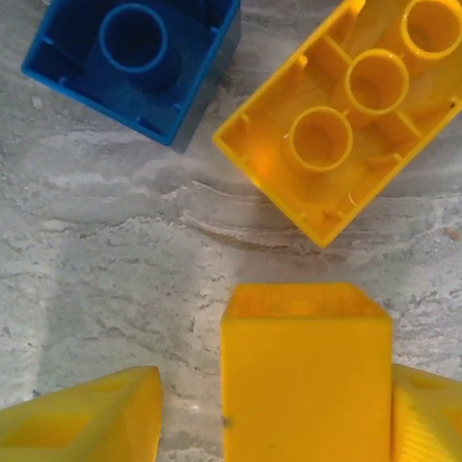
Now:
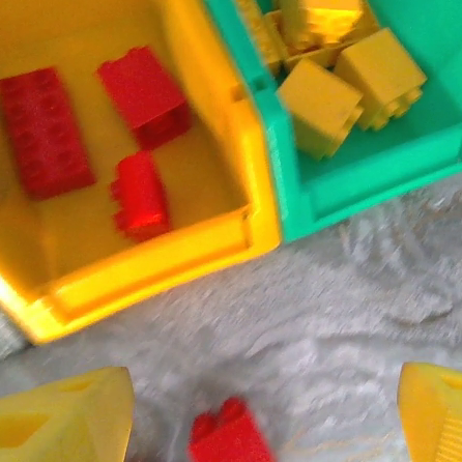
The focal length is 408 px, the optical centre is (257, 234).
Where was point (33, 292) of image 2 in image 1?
out of view
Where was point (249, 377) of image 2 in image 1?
out of view
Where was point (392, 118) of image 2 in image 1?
out of view
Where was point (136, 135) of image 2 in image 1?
out of view
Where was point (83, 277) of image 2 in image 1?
out of view
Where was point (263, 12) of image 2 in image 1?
out of view
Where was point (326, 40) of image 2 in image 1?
out of view
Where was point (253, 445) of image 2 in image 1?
out of view
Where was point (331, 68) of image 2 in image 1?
out of view
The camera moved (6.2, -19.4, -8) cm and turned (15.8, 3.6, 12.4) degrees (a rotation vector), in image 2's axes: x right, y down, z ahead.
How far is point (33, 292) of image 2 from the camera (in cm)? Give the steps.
Same point in image 1: out of view, so can't triangulate
Depth by eye ≈ 16.8 cm
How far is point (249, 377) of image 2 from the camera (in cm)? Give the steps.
Same point in image 1: out of view, so can't triangulate
Depth by eye ≈ 21.5 cm
